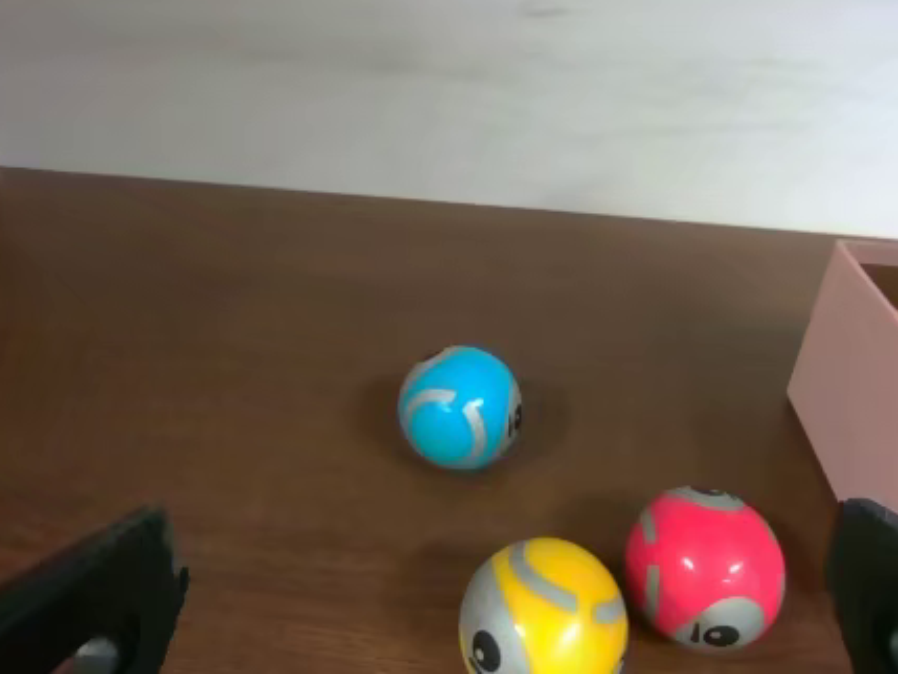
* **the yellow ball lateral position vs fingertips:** Right by 0.011 meters
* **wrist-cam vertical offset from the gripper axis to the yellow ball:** Down by 0.118 meters
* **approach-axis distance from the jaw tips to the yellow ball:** 0.079 meters
